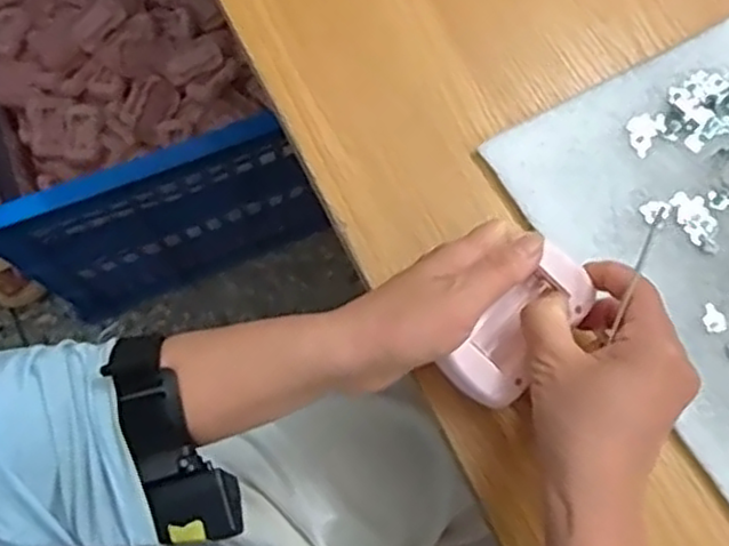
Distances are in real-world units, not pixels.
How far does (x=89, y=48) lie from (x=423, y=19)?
2.516ft

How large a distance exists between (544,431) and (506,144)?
182 millimetres

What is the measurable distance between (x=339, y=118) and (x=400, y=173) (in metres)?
0.051

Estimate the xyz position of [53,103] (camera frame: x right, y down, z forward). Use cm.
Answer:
(-43.6, -23.7, 107.6)

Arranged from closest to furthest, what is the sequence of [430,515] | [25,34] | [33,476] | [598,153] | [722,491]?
[33,476] → [722,491] → [598,153] → [430,515] → [25,34]

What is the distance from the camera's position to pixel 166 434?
1.159 ft

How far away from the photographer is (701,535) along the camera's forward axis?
40.6cm

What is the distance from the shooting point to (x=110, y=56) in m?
1.110

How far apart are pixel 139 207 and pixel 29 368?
561mm

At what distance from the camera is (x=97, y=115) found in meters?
1.090

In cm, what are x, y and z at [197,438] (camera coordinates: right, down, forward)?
(-7.9, 7.8, 36.1)

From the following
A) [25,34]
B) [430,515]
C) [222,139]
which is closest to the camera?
[430,515]

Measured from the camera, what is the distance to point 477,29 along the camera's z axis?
0.489m

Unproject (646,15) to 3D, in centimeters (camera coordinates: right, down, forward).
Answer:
(17.8, -16.3, 48.7)

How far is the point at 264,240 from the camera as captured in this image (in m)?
1.127

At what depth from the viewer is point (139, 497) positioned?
345 millimetres

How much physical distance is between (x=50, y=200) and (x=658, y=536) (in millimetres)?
618

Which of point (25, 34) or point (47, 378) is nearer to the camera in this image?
point (47, 378)

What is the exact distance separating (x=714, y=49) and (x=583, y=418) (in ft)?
0.891

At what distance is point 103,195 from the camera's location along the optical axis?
76.8 centimetres

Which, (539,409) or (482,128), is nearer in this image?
(539,409)

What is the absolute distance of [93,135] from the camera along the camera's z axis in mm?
1078

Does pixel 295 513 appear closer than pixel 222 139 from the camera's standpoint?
Yes
